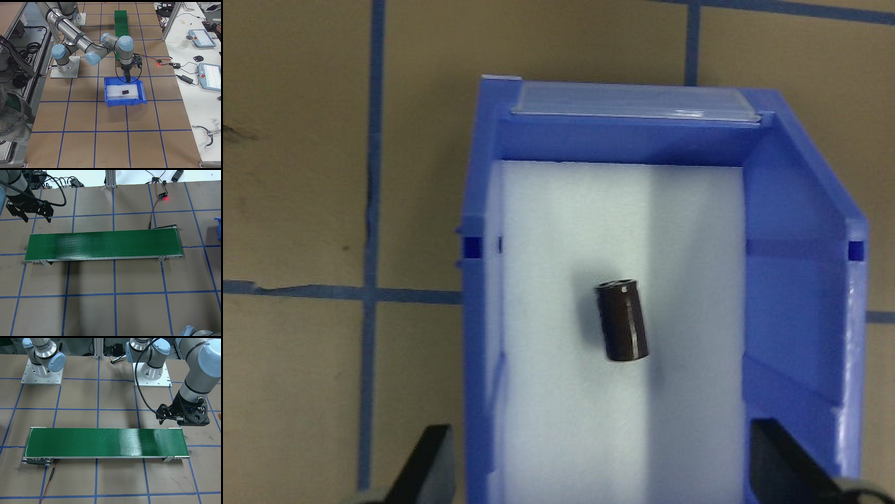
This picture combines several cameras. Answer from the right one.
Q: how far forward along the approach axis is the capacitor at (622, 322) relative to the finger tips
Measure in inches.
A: about 6.8 inches
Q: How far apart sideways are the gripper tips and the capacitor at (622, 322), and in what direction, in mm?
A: right 29 millimetres
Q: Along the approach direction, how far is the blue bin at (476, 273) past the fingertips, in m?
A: about 0.090 metres
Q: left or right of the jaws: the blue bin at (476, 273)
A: left
